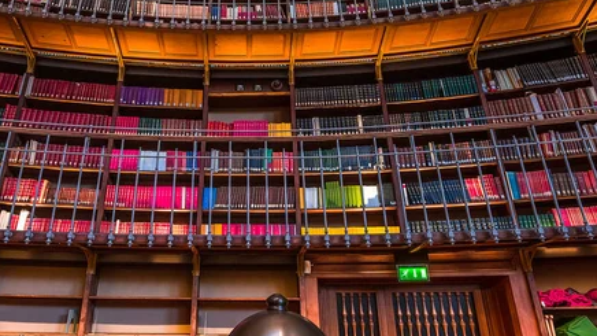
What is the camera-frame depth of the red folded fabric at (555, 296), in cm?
307.6
